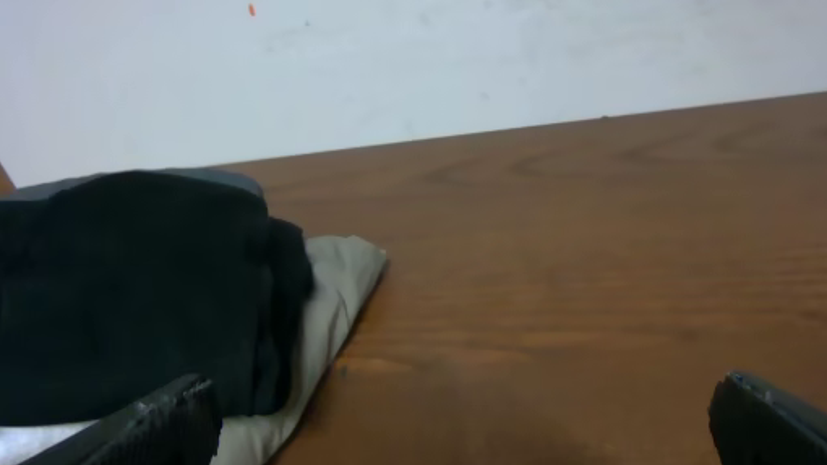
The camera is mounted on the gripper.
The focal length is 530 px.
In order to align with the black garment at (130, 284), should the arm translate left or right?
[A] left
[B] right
[A]
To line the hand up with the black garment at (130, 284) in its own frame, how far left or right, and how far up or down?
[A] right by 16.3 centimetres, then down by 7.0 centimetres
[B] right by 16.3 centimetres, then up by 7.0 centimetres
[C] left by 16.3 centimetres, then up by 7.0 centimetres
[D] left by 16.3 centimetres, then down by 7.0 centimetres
[D]
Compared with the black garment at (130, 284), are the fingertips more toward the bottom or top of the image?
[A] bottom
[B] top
[A]
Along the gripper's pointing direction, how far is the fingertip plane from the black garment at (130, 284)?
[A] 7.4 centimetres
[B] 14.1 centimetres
[B]
